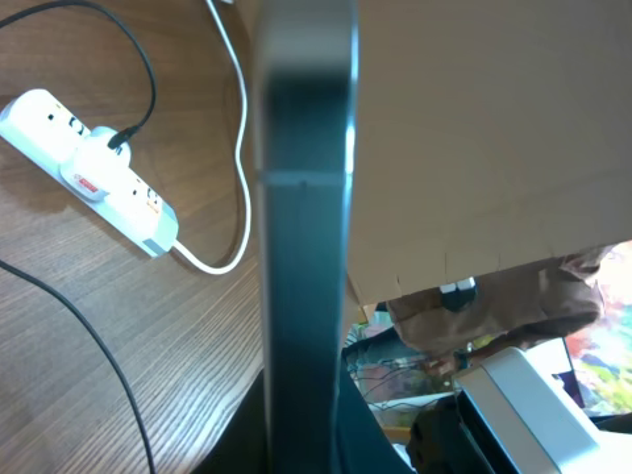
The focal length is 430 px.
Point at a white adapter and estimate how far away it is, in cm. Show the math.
Position in the image: (66, 146)
Opposite edges: (16, 100), (177, 229)
Span in the image = sqrt((177 - 16)**2 + (229 - 100)**2) = 206 px
True span ~ 20.2 cm
Depth = focal length * true span / span in the image = 430 * 20.2 / 206 = 42.2 cm
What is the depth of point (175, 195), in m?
0.56
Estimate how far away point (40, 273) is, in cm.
37.6
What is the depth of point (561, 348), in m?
2.21
